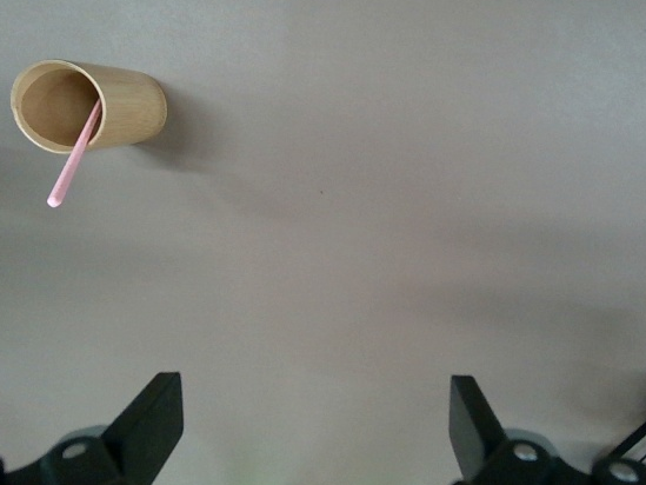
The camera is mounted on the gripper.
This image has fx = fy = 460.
- After a vertical cut through the gripper's center, which piece, left or right, should I keep to get rid of the tan cup?
- Right.
- From the camera's point of view, which way should the gripper move to get away from the tan cup, left or right?
- Right.
